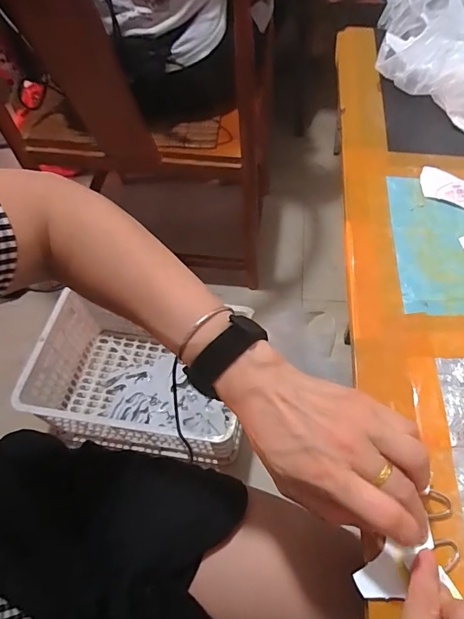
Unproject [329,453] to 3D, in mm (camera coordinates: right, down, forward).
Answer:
(59, 86, 241)

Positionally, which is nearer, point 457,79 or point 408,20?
point 457,79

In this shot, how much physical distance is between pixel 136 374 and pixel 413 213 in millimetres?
813

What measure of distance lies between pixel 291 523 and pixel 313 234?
104.7 centimetres

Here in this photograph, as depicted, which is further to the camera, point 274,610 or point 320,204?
point 320,204

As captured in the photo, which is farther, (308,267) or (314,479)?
(308,267)

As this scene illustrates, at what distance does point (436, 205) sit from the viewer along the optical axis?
41.6cm

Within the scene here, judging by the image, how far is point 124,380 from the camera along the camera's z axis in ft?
3.477

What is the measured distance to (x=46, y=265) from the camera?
1.091 feet

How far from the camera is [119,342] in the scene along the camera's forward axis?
1.150m

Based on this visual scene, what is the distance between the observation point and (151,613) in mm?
358

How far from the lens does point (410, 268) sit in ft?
1.239

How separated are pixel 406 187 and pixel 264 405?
0.974ft

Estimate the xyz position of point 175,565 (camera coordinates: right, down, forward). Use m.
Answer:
(-0.049, 0.231, 0.373)

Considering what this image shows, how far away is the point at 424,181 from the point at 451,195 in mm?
32

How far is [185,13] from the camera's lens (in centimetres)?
82.9

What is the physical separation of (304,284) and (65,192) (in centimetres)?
96.2

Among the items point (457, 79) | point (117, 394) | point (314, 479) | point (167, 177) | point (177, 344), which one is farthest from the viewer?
point (167, 177)

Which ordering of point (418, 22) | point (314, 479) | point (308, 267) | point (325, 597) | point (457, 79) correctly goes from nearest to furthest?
1. point (314, 479)
2. point (325, 597)
3. point (457, 79)
4. point (418, 22)
5. point (308, 267)

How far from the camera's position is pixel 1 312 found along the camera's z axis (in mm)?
1262

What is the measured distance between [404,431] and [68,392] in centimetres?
95.8

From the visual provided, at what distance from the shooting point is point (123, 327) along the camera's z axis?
1117 millimetres

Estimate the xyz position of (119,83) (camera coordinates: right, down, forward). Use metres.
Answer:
(-0.211, -0.439, 0.886)
